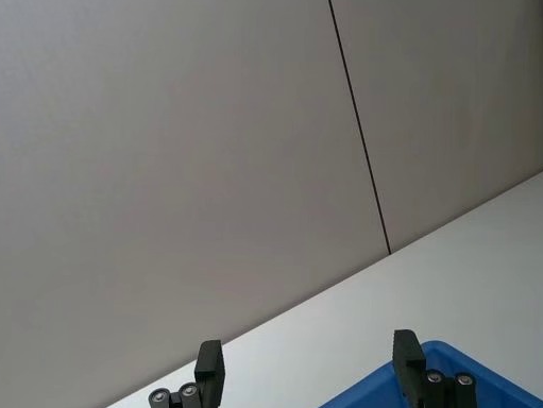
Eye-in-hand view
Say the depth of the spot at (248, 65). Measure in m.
Roughly 0.509 meters.
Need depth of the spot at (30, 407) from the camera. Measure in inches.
It's roughly 17.5 inches from the lens.
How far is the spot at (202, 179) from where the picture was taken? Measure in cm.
About 50.1 centimeters.
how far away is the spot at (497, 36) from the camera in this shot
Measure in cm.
Roughly 67.1 centimeters from the viewpoint.
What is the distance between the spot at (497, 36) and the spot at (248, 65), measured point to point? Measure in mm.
That's roughly 443 millimeters.
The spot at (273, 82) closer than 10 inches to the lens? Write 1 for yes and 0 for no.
0
